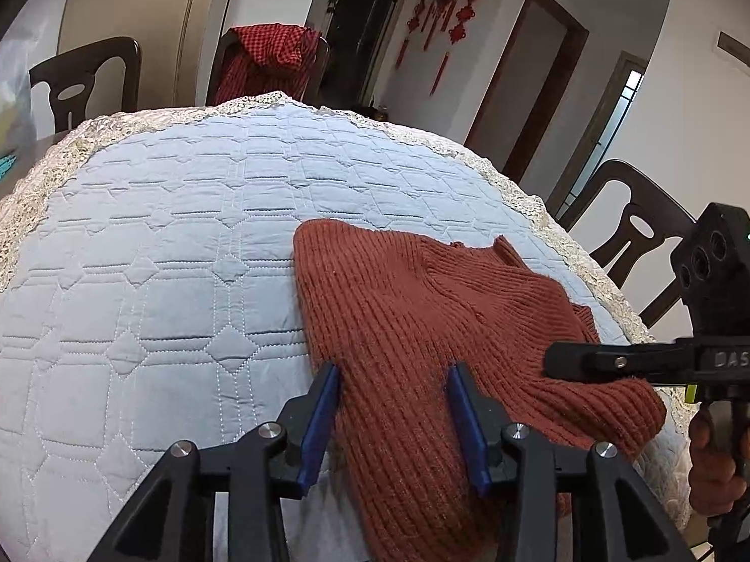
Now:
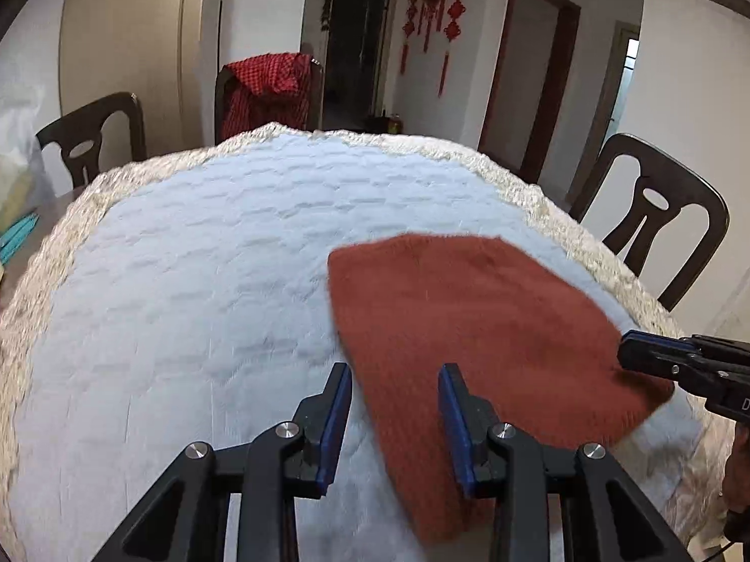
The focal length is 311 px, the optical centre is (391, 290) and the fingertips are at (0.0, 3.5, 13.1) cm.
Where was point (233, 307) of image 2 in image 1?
[240, 279]
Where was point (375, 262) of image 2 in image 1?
[395, 250]
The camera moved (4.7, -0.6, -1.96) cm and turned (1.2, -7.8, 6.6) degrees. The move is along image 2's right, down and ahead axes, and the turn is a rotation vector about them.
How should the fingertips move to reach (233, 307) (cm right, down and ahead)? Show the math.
Match in image 1: (240, 279)
Lens distortion: too large to triangulate
Depth by eye ≈ 20.3 cm
Right of the camera ≈ -11.4 cm
Down from the camera ≈ 1.3 cm
From the fingertips = (right, down, depth) − fingertips = (-11.4, 1.3, 20.3) − (0.0, 3.5, 13.1) = (-11.4, -2.2, 7.2) cm
Would the fingertips close on that exact spot? no
